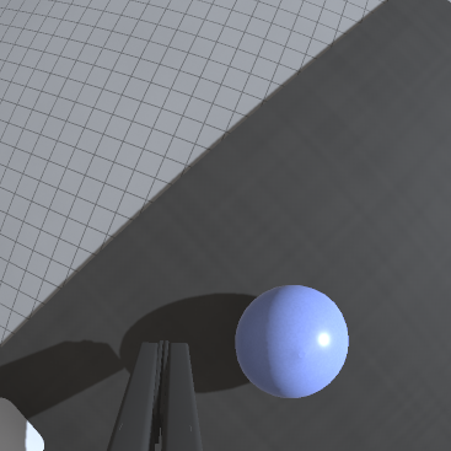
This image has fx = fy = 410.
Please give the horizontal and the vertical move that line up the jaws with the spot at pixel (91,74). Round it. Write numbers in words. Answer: One inch to the left / four inches up.
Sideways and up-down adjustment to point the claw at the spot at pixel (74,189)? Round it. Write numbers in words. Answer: Two inches to the left / two inches up.
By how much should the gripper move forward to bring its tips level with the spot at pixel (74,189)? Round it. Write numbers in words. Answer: Two inches.
